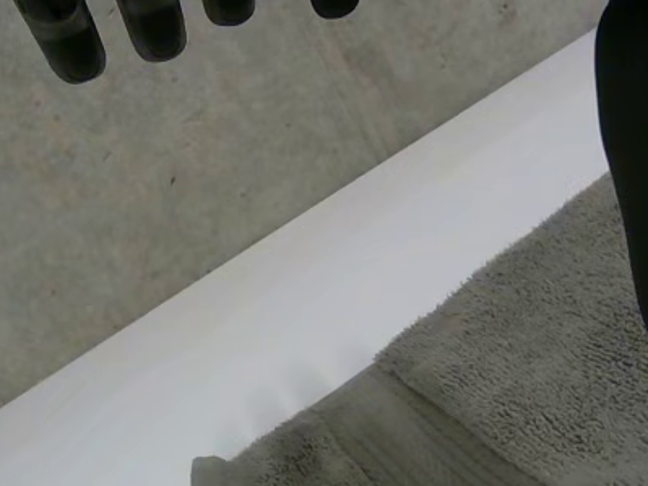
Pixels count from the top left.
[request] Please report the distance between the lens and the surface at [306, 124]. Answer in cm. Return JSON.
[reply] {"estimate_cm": 67.5}
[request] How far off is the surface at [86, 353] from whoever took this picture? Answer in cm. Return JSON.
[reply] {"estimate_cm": 63.8}
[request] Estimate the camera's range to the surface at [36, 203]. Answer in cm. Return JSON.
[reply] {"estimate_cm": 61.0}
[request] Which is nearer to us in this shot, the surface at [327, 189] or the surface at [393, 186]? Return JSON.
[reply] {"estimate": "surface at [393, 186]"}
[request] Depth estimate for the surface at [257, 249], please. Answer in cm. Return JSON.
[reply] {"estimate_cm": 65.8}
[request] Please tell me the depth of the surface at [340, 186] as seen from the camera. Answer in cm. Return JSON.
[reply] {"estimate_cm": 69.5}
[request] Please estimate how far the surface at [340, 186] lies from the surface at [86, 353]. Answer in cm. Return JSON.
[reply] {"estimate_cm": 31.0}
